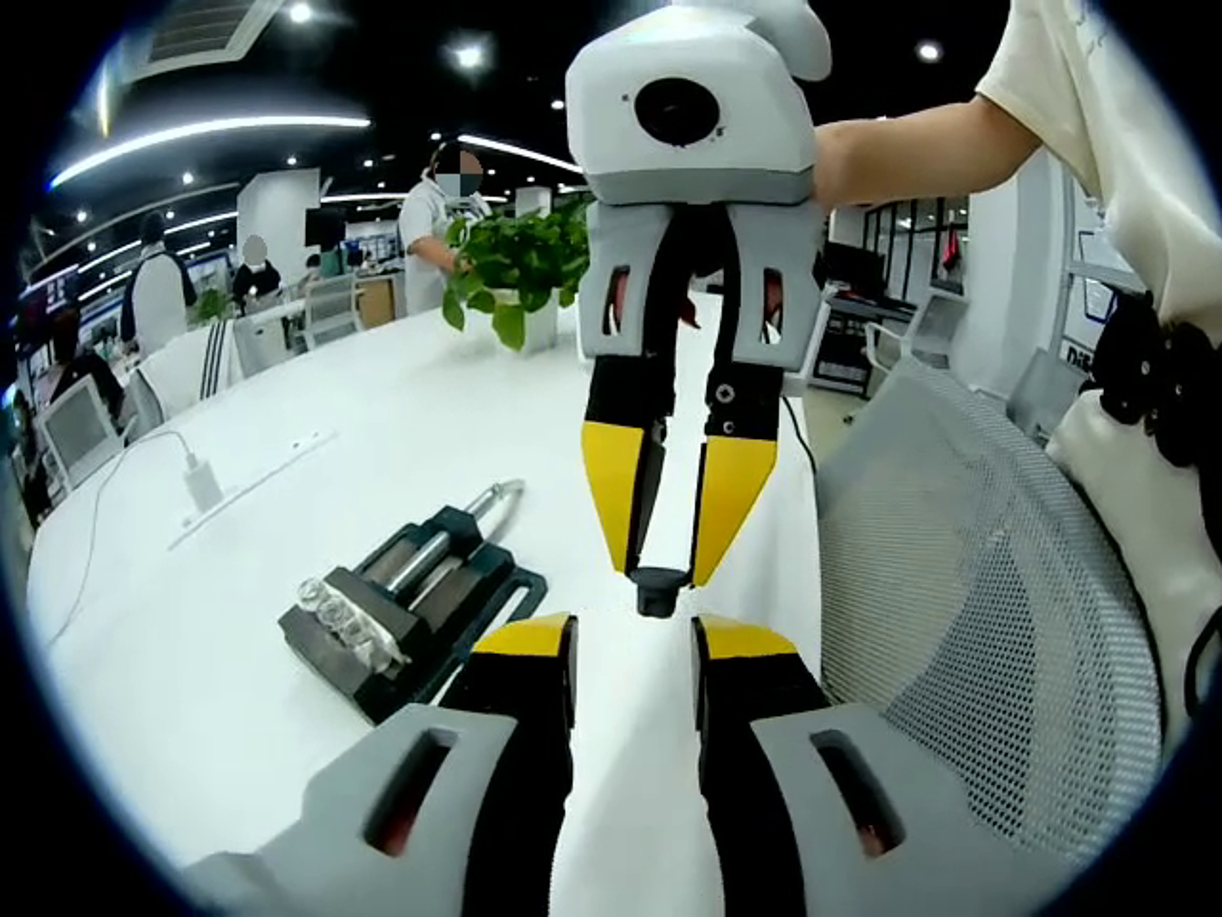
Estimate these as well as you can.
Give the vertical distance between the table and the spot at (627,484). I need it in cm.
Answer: 14.4
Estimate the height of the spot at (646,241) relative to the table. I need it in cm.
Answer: 21.3
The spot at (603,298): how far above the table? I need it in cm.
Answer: 19.2
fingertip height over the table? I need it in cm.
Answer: 10.5
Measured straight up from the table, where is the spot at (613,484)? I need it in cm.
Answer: 14.2
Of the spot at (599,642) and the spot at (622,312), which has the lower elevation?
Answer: spot at (599,642)
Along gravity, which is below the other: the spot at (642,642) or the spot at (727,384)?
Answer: spot at (642,642)
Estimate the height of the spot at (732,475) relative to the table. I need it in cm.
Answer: 15.2
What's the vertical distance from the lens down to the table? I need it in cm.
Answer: 21.1
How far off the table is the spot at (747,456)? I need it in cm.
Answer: 15.7
